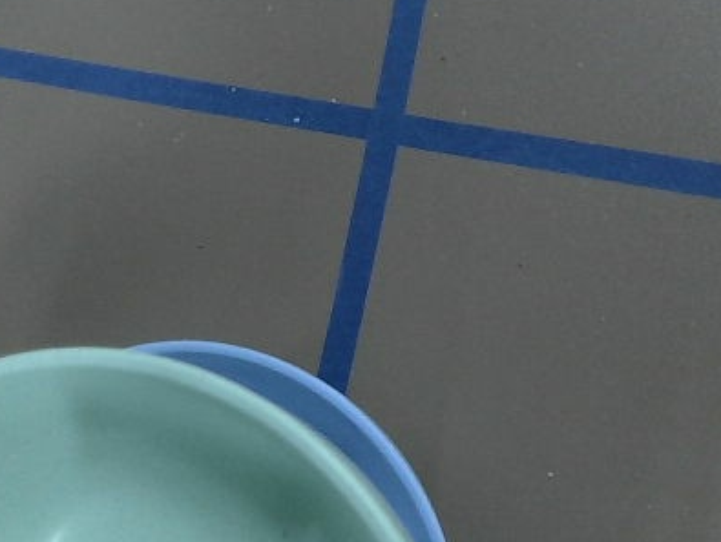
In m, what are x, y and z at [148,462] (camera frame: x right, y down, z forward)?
(-0.050, 0.045, 0.200)

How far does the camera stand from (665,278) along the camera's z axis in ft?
0.787

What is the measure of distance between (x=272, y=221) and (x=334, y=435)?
0.271ft

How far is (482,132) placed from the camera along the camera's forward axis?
253mm

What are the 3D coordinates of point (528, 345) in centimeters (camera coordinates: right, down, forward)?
(4.9, 2.2, 24.7)

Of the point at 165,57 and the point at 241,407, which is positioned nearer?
the point at 241,407

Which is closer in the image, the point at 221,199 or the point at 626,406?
the point at 626,406

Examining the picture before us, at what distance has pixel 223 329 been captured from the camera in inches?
10.49

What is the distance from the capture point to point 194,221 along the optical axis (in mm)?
270

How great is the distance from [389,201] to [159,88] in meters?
0.086

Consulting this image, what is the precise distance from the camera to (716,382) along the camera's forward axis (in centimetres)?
23.6

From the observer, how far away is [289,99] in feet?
0.873

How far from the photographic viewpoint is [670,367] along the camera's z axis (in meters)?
0.238

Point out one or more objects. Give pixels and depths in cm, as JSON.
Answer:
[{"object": "blue bowl", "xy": [395, 468], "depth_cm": 20.3}, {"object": "green bowl", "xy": [114, 541], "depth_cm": 20.3}]

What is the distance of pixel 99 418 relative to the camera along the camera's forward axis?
0.196 metres

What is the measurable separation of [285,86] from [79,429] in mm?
125

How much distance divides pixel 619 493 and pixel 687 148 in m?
0.101
